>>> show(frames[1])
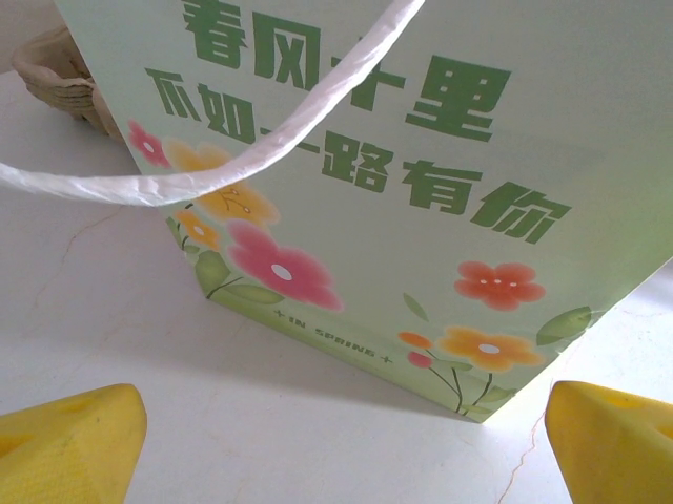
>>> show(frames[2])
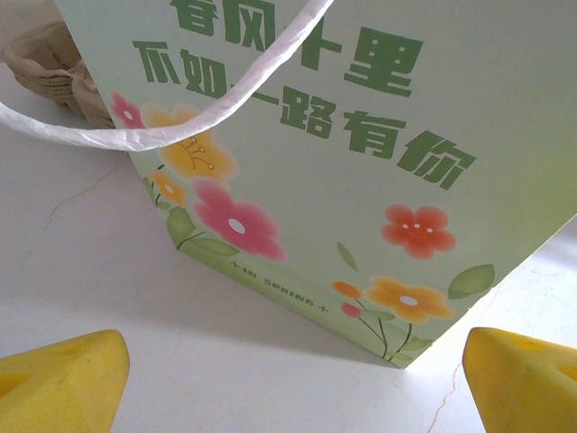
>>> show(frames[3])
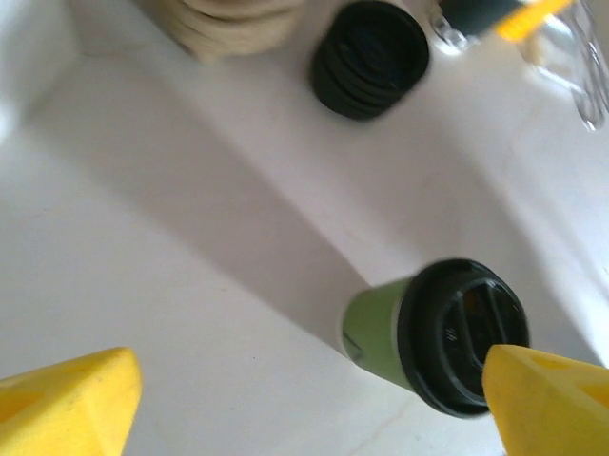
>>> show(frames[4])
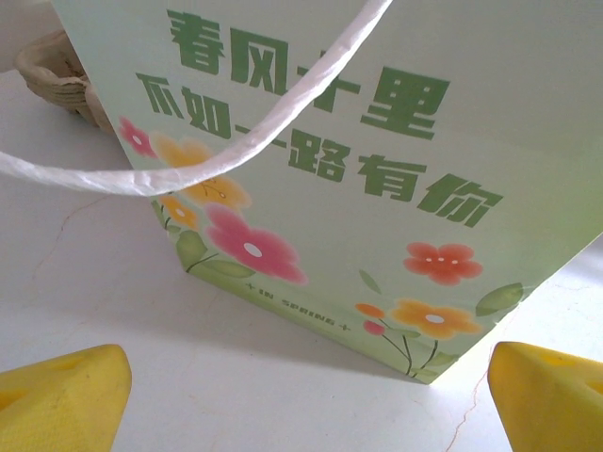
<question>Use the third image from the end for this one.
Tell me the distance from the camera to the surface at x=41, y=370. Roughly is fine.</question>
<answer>About 70 mm.</answer>
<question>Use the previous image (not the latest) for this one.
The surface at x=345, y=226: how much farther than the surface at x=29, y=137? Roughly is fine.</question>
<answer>About 77 mm.</answer>
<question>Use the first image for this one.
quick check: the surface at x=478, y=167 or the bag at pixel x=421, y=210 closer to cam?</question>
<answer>The surface at x=478, y=167.</answer>
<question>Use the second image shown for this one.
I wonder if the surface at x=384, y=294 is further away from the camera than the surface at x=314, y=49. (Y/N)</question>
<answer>Y.</answer>
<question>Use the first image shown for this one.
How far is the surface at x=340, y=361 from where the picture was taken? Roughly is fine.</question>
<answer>About 277 mm.</answer>
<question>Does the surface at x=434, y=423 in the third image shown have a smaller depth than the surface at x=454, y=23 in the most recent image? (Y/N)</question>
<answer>N.</answer>
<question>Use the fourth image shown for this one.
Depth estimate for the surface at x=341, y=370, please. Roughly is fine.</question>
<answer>About 262 mm.</answer>
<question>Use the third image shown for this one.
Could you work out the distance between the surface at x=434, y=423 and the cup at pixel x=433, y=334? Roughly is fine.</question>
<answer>About 175 mm.</answer>
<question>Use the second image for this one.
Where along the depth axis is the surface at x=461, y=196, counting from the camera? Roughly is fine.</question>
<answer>About 113 mm.</answer>
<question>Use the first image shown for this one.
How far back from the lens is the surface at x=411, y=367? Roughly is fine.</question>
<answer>About 236 mm.</answer>
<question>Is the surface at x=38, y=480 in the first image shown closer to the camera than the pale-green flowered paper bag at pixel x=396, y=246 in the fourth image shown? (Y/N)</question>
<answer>Y.</answer>
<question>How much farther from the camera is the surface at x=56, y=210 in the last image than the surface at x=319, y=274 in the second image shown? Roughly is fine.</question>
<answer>139 mm.</answer>
